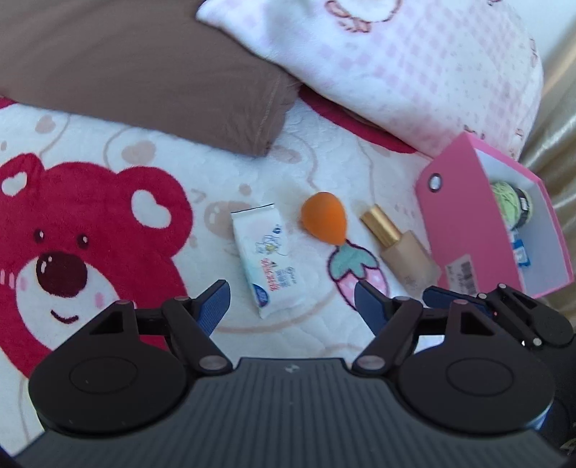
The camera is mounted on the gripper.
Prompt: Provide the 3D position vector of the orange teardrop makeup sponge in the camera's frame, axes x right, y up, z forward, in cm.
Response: (2.8, 1.0, 23.2)

